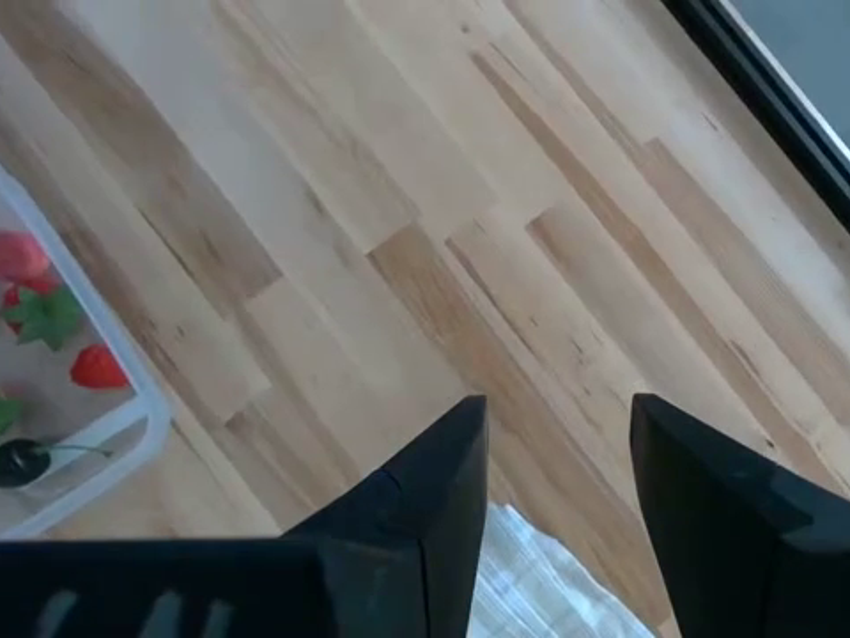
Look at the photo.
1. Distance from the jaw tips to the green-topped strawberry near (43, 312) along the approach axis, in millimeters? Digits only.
184
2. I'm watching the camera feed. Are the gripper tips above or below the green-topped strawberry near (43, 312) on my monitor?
Below
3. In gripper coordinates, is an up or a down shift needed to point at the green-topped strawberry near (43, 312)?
down
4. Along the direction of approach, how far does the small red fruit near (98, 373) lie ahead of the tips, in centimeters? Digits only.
18.2
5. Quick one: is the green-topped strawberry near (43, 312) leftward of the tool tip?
Yep
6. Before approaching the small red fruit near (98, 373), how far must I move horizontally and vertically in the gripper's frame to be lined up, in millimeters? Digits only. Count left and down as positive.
(234, 78)
